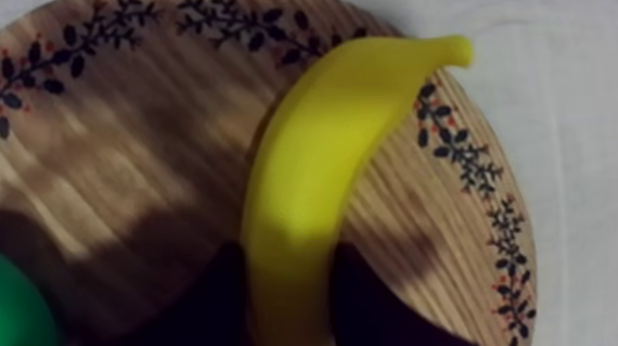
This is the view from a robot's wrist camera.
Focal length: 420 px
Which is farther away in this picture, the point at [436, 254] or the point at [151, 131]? The point at [436, 254] is deeper.
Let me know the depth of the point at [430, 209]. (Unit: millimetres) Roughly 158 mm.
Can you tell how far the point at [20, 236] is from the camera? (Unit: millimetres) That's 116 mm.
